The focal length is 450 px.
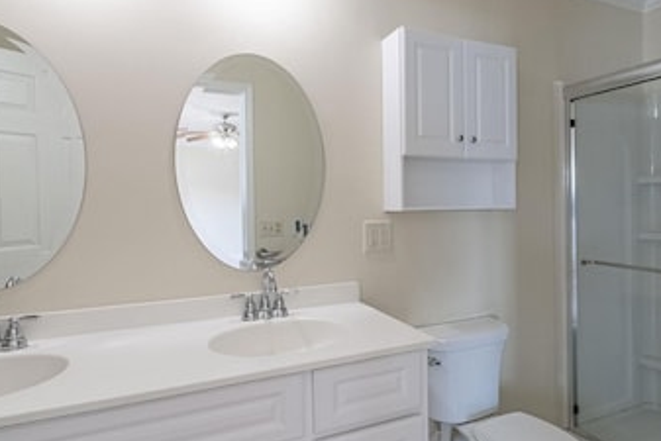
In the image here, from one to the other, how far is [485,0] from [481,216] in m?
0.98

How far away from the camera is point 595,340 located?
2.19 meters

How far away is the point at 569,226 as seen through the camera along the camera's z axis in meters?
2.13

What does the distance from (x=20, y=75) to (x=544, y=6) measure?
2.15 metres

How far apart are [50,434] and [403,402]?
83cm

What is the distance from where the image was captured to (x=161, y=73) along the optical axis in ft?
4.88

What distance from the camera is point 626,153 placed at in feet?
7.28

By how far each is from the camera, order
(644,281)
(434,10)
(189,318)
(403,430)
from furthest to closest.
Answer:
(644,281)
(434,10)
(189,318)
(403,430)

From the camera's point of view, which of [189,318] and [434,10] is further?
[434,10]

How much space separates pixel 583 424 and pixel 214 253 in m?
1.97

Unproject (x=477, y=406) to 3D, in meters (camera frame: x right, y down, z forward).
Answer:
(0.60, 0.74, 1.74)

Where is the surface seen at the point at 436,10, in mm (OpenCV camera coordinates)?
(468, -904, 1855)

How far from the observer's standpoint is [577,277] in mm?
2138

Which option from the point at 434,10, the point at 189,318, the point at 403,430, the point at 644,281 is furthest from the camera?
the point at 644,281

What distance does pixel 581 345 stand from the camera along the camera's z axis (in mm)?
2160

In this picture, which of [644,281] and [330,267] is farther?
[644,281]

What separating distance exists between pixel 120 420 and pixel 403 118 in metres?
1.26

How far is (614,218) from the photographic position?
7.27 ft

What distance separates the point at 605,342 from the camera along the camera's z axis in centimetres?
221

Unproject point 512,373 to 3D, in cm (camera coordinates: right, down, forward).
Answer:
(87, 72, 204)

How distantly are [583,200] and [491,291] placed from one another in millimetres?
701

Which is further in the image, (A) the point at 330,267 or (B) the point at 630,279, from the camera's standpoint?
(B) the point at 630,279

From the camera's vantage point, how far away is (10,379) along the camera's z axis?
1.28 m
